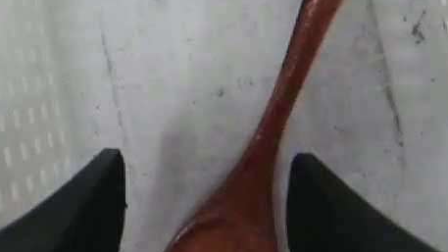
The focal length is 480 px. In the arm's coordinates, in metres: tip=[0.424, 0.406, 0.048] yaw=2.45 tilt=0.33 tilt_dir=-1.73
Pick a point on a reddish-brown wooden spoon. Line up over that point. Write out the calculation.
Reddish-brown wooden spoon: pixel (257, 171)
Where the gripper would land: (217, 156)
Gap right in the image ≈ 0.013 m
Gap up in the image ≈ -0.003 m
Image right, in the arm's axes = (cos(yaw), sin(yaw)) = (cos(2.45), sin(2.45)) = (-0.770, 0.638)
Image up, in the arm's axes = (-sin(yaw), cos(yaw)) = (-0.638, -0.770)
Move = gap right × image right + gap up × image up = 0.013 × (-0.770, 0.638) + (-0.003) × (-0.638, -0.770) = (-0.008, 0.011) m
New position = tip + move = (0.424, 0.406) + (-0.008, 0.011) = (0.416, 0.417) m
Length of the move = √((-0.008)² + 0.011²) = 0.014 m
Lined up to begin with (within 0.02 m)? 0.014 < 0.02, so yes
